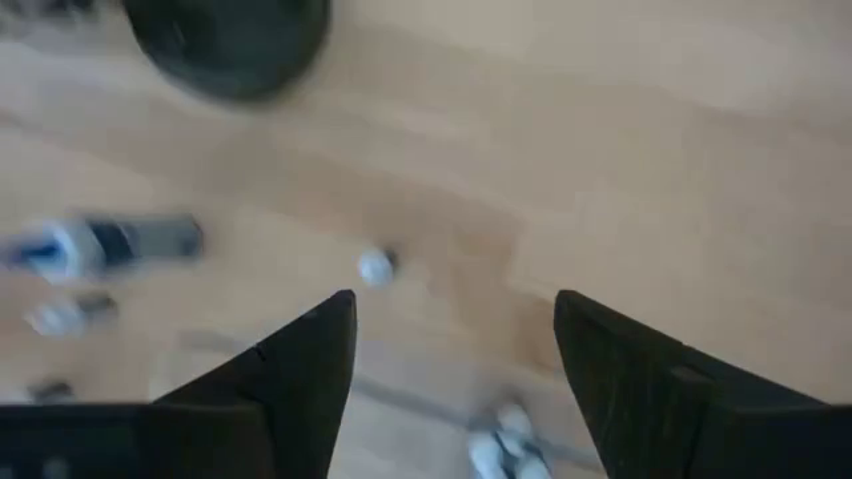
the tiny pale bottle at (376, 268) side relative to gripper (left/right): left
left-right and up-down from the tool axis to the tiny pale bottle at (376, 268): 4.1 cm left and 5.0 cm down
